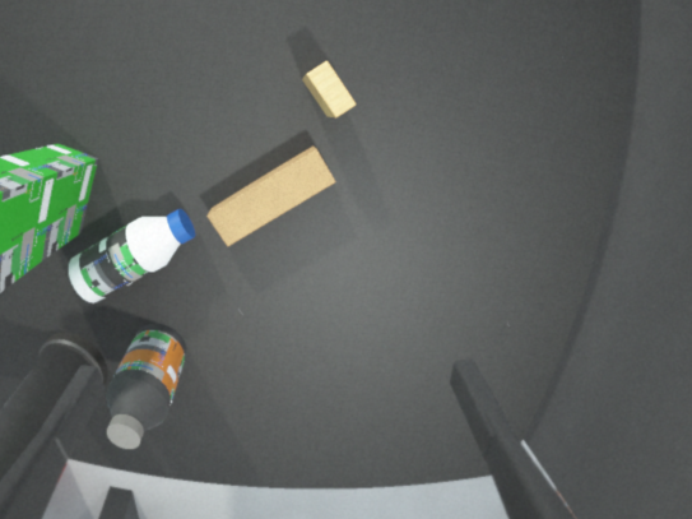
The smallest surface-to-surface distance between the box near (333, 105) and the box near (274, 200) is 3.1 centimeters.
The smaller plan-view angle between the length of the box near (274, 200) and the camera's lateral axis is 29°.
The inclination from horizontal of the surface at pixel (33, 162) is 90°.
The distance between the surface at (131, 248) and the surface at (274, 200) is 13.7 centimeters.
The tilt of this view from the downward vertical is 23°.
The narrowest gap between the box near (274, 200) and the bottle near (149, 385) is 12.7 centimeters.
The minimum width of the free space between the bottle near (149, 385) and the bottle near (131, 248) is 5.6 centimeters.
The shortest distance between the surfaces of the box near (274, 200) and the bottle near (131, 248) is 2.2 centimeters.
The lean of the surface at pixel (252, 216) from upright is 90°.
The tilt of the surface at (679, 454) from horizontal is 90°.
